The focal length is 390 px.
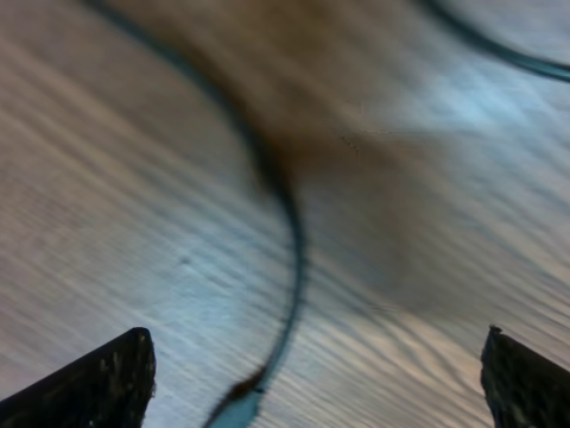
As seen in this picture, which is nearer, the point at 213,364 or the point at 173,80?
the point at 173,80

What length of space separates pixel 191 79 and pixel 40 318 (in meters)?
0.121

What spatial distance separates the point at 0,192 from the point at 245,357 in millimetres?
108

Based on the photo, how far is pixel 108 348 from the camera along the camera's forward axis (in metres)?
0.083

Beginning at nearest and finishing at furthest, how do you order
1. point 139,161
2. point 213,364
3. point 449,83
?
point 449,83, point 139,161, point 213,364

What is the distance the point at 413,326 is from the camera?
0.139m

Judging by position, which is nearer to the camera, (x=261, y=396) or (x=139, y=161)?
(x=139, y=161)

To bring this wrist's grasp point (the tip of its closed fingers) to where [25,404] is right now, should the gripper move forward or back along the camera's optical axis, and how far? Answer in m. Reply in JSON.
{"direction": "back", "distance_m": 0.032}

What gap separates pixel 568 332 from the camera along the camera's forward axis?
0.423 ft

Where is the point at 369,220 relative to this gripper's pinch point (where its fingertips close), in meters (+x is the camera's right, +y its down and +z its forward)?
(0.020, -0.032, 0.031)

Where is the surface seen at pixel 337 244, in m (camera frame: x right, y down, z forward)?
(0.018, 0.010, 0.132)

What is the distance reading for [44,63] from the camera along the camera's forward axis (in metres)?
0.126

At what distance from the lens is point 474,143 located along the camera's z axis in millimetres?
111

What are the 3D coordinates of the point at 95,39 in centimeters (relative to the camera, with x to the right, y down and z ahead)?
(-5.6, -5.2, 12.0)

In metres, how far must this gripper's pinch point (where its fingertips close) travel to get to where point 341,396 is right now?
0.077

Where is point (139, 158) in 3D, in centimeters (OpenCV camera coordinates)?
(-4.8, -1.8, 13.2)

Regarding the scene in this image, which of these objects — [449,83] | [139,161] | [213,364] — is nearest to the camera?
[449,83]

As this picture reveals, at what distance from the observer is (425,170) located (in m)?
0.117

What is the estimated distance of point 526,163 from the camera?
110 mm

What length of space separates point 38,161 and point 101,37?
50 mm

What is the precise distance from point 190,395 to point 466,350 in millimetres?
117

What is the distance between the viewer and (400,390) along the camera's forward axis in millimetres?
152

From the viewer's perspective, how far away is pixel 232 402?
16.9 cm

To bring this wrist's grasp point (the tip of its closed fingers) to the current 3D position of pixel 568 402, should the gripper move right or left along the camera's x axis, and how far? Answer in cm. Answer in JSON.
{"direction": "right", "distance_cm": 3.9}

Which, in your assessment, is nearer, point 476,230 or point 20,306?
point 476,230

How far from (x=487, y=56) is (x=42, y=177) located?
149 millimetres

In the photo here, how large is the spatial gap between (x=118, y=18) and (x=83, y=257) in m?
0.086
